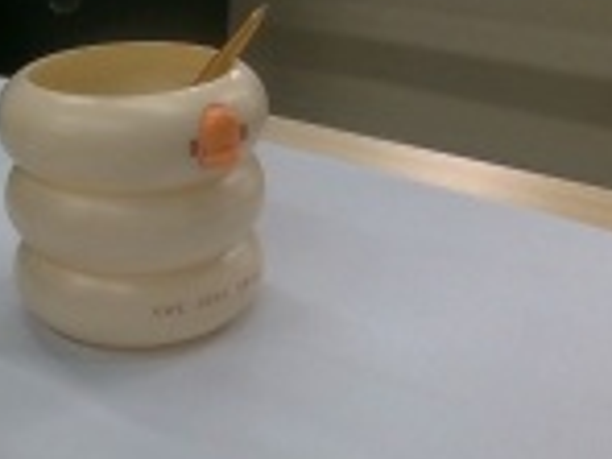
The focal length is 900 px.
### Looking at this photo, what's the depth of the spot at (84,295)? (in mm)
Approximately 327 millimetres.

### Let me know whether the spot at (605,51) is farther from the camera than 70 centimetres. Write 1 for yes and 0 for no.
1

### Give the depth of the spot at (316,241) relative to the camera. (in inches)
Approximately 17.1 inches.

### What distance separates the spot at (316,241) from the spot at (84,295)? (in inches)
Approximately 5.4 inches.

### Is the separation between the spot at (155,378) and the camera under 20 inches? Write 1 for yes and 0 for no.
1

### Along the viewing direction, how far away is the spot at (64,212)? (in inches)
Approximately 12.5 inches.

